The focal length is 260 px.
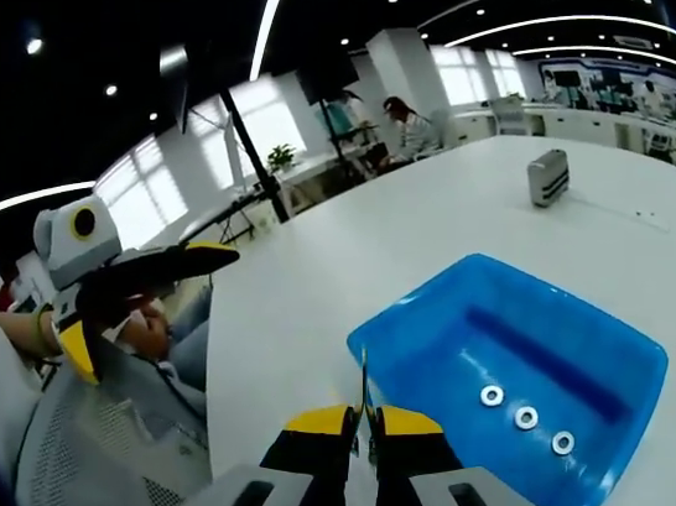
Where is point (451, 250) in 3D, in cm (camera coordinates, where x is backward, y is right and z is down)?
(-29.0, 13.4, -0.5)

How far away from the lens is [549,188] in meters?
0.275

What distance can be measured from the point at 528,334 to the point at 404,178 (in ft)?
1.910

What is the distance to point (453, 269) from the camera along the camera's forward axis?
17.7 centimetres

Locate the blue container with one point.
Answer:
[507,322]

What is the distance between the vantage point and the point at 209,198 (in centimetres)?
384.3

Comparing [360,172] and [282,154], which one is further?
[282,154]

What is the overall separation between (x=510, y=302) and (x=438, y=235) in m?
0.188

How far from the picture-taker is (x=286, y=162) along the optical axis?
9.789 ft

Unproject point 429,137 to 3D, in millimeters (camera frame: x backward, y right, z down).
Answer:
(-1898, 714, -958)

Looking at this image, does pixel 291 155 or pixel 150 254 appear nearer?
pixel 150 254

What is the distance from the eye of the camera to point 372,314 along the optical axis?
24.8 centimetres

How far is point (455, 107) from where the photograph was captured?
13.739 ft

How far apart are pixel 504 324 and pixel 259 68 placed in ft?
13.981

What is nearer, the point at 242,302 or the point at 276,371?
the point at 276,371

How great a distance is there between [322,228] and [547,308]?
45.3cm

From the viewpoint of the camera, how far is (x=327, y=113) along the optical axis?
5.394 ft

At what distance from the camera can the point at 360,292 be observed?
0.287 meters
